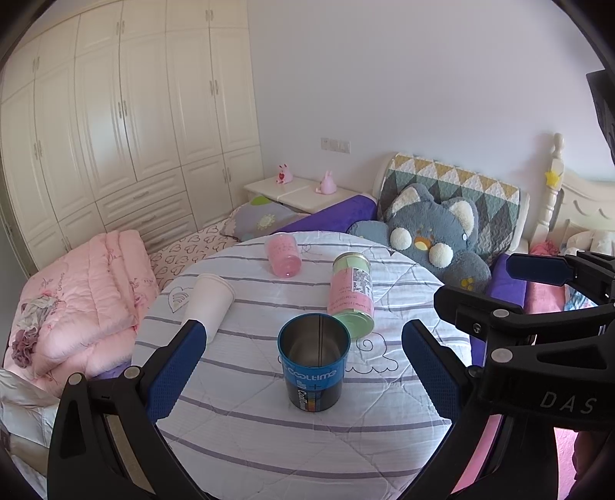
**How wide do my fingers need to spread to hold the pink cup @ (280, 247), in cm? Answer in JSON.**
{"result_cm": 5.7}

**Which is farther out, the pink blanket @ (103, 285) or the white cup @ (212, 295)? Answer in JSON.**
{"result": "pink blanket"}

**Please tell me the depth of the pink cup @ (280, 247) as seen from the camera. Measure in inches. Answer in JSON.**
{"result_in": 17.1}

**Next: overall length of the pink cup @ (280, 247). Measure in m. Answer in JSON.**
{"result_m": 0.087}

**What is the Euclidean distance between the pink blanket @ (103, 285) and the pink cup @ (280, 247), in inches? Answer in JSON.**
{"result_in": 32.9}

